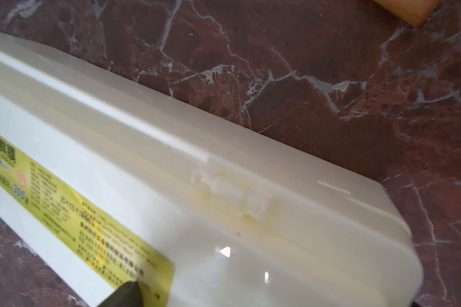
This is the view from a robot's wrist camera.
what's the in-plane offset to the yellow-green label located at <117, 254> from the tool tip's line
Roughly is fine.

left: 2 inches, up: 0 inches

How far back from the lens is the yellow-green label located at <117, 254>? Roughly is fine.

4 inches

